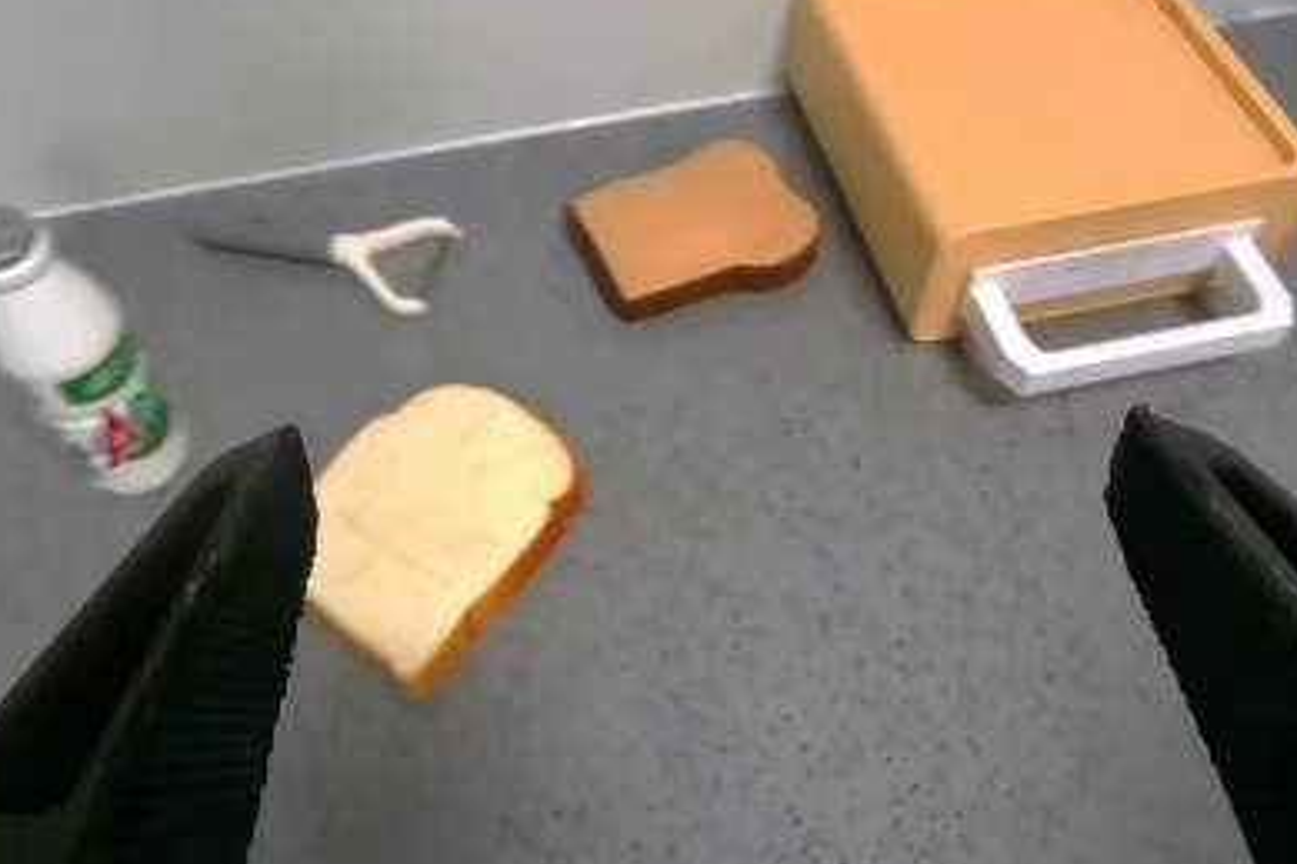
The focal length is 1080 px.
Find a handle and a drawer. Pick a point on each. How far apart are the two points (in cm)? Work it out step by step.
Handle: pixel (1221, 251), depth ≈ 52.0 cm
Drawer: pixel (1041, 118), depth ≈ 52.4 cm
Offset in the image plane ≈ 10.9 cm
Depth offset = 52.4 - 52.0 = 0.4 cm
Total distance = sqrt(offset in the image plane^2 + depth offset^2) = sqrt(10.9^2 + 0.4^2) = 10.9 cm
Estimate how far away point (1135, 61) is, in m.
0.55
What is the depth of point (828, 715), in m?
0.44
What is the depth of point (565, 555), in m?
0.48
